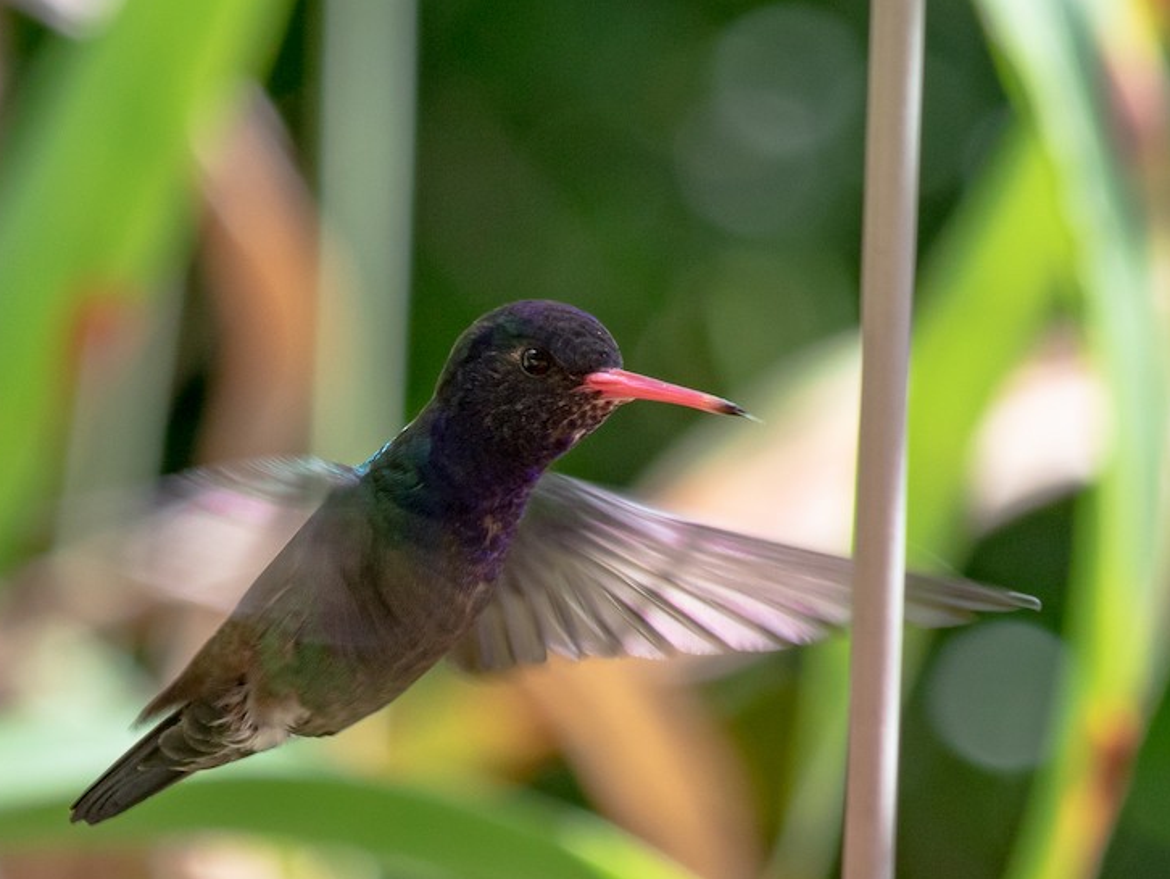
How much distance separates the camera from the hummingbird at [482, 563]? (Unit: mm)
345 mm
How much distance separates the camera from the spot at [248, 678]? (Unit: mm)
346 mm
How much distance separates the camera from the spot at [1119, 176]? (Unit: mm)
426 mm
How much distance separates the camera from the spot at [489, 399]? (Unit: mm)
333 mm
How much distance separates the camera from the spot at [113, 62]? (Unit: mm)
512 mm
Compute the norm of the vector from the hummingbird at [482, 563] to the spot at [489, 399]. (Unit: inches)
0.8 in
